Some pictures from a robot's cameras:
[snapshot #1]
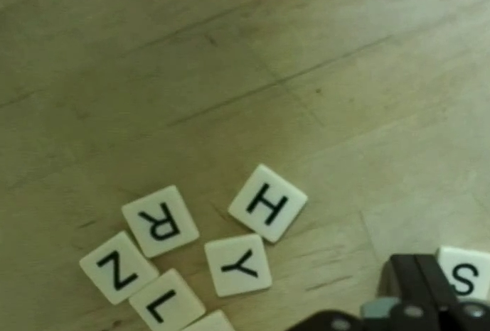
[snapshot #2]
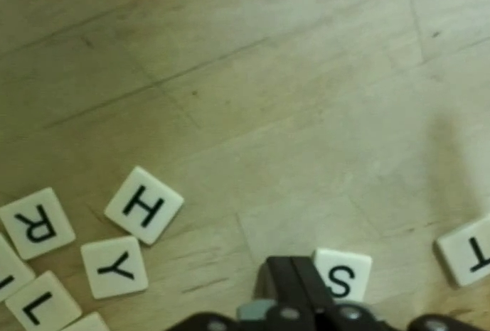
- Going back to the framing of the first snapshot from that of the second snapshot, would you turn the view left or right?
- Left.
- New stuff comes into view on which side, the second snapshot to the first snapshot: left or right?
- Left.
